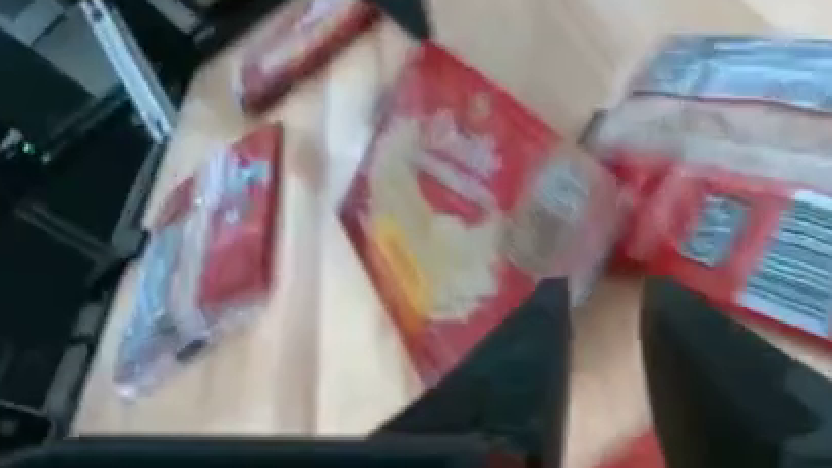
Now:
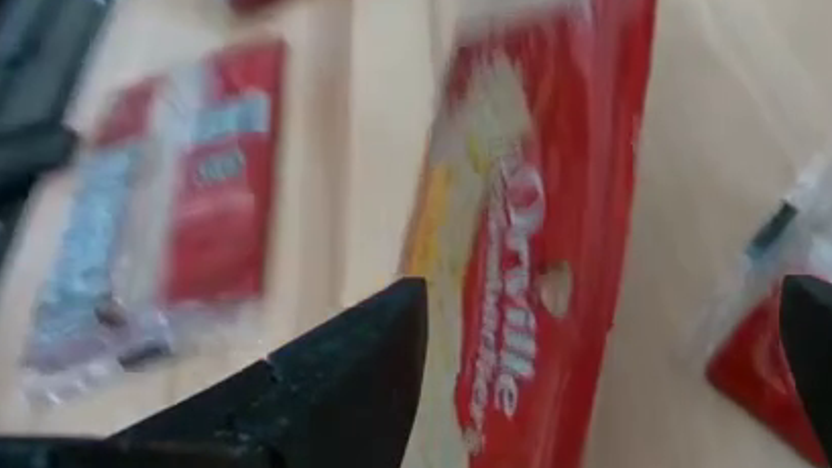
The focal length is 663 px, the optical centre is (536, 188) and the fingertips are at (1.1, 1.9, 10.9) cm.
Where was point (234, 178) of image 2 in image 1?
[248, 217]
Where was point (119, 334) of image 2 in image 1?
[173, 340]
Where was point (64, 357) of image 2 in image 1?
[139, 366]
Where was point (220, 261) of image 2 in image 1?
[238, 271]
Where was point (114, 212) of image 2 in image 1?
[170, 265]
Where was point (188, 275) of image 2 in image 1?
[216, 286]
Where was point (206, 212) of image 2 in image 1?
[228, 243]
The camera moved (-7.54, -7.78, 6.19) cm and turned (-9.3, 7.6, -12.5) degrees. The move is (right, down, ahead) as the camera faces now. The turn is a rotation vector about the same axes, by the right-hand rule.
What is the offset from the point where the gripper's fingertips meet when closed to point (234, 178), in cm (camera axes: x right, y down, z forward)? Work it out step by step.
Match in image 1: (248, 217)
Lens distortion: small
Corrected for the turn = (248, 217) rotated by (9.3, -7.6, 12.5) degrees = (145, 29)
Disparity in y = 29 - 178 = -149 px
Pixels from centre = 29 - 188 = -159 px
Depth = (focal length × move down - pixels from centre × move ahead) / disparity = (663 × (-7.78) - (-159) × 6.19) / (-149) = (-5158.14 - (-984.21)) / (-149) = -4173.93 / (-149) = 28.0 cm
Right of the camera = (x - centre x) × depth / focal length = (234 - 536) × 28.0 / 663 = -12.8 cm
Down from the camera = (y - centre y) × depth / focal length = (178 - 188) × 28.0 / 663 = -0.4 cm
Offset = (right, down, depth) - fingertips = (-12.8, -0.4, 28.0) - (1.1, 1.9, 10.9) = (-13.9, -2.3, 17.1) cm
Between the fingers? no
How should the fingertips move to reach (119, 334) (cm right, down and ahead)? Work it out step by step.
Match in image 1: (173, 340)
Lens distortion: small
Corrected for the turn = (173, 340) rotated by (9.3, -7.6, 12.5) degrees = (41, 142)
Disparity in y = 142 - 334 = -192 px
Pixels from centre = 142 - 188 = -46 px
Depth = (focal length × move down - pixels from centre × move ahead) / disparity = (663 × (-7.78) - (-46) × 6.19) / (-192) = (-5158.14 - (-284.74)) / (-192) = -4873.4 / (-192) = 25.4 cm
Right of the camera ≈ -16.2 cm
Down from the camera ≈ 5.7 cm
Offset = (right, down, depth) - fingertips = (-16.2, 5.7, 25.4) - (1.1, 1.9, 10.9) = (-17.3, 3.8, 14.5) cm
Between the fingers? no
